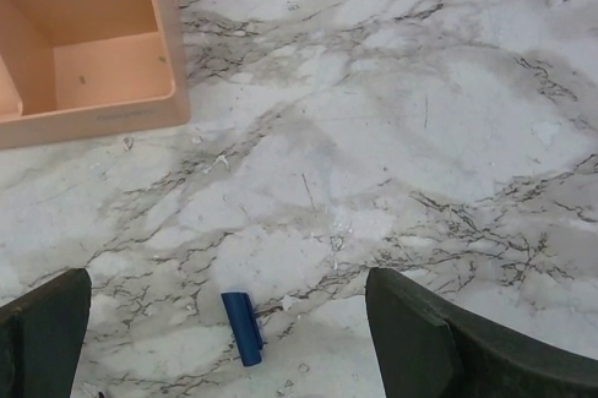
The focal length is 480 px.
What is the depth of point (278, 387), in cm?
26.6
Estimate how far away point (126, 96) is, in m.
0.29
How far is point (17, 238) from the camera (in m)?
0.29
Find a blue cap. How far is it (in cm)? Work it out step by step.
Pixel: (238, 305)
Edge pixels: (234, 293), (257, 364)
Apparent span = √((257 − 234)² + (364 − 293)²) = 75 px
Physical span ≈ 4.0 cm
Distance from the camera = focal length × physical span / apparent span = 480 × 4.0 / 75 = 25.6 cm
